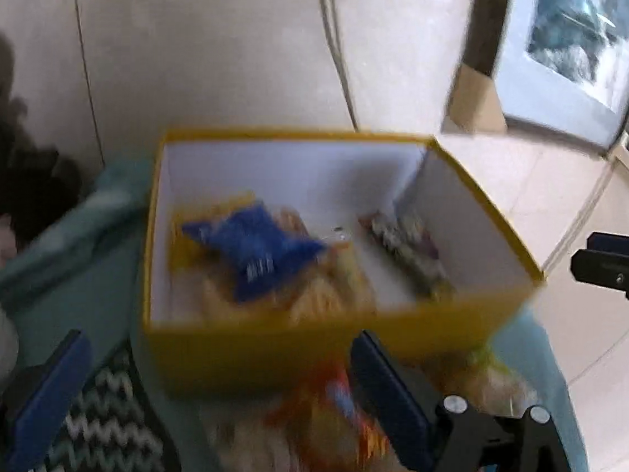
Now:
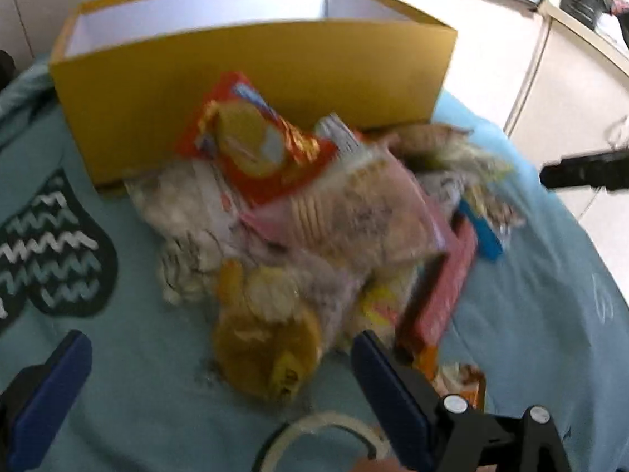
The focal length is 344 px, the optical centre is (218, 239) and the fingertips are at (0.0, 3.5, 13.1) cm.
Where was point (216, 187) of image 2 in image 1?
[287, 457]
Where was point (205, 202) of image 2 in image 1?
[275, 467]
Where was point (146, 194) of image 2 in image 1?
[220, 434]
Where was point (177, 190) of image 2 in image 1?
[252, 447]
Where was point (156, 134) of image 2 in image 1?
[240, 378]
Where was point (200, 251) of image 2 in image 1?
out of view
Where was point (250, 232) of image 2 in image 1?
out of view
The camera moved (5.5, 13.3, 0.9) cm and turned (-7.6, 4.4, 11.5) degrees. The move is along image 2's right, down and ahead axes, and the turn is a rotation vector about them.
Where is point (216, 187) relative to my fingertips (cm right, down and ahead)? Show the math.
In image 1: (287, 457)
Lens distortion: too large to triangulate
Depth ≈ 19.5 cm
Right of the camera = (x - centre x) * depth / focal length = (216 - 218) * 19.5 / 344 = -0.1 cm
Down from the camera = (y - centre y) * depth / focal length = (187 - 239) * 19.5 / 344 = -2.9 cm
From the fingertips = (right, down, depth) - fingertips = (-0.1, -2.9, 19.5) - (0.0, 3.5, 13.1) = (-0.1, -6.4, 6.4) cm
Between the fingers? no
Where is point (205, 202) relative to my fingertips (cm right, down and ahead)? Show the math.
In image 1: (275, 467)
Lens distortion: too large to triangulate
Depth ≈ 19.3 cm
Right of the camera = (x - centre x) * depth / focal length = (205 - 218) * 19.3 / 344 = -0.7 cm
Down from the camera = (y - centre y) * depth / focal length = (202 - 239) * 19.3 / 344 = -2.1 cm
From the fingertips = (right, down, depth) - fingertips = (-0.7, -2.1, 19.3) - (0.0, 3.5, 13.1) = (-0.7, -5.6, 6.2) cm
Between the fingers? no
